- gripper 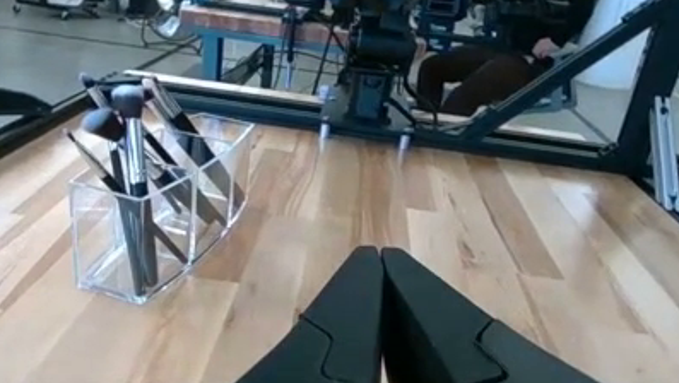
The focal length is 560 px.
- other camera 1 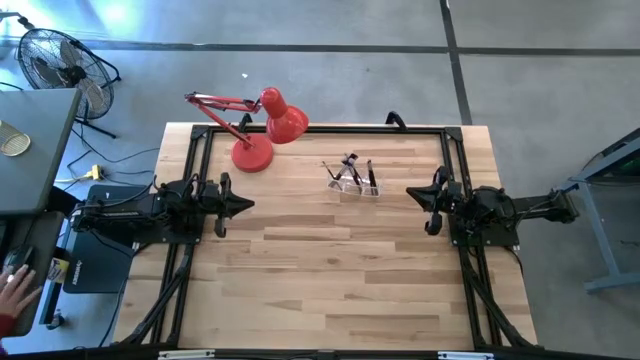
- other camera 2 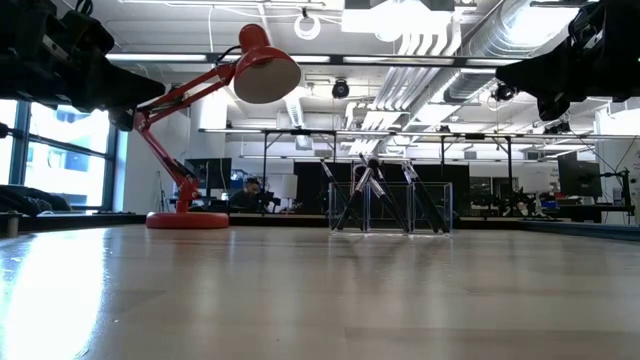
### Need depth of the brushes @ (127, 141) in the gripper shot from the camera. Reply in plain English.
Maybe 38.2 cm.

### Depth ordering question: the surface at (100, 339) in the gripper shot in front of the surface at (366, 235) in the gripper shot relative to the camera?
yes

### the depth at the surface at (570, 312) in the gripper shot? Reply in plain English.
Close to 43.2 cm.

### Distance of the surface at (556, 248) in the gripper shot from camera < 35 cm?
no

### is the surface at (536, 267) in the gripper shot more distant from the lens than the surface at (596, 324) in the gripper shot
yes

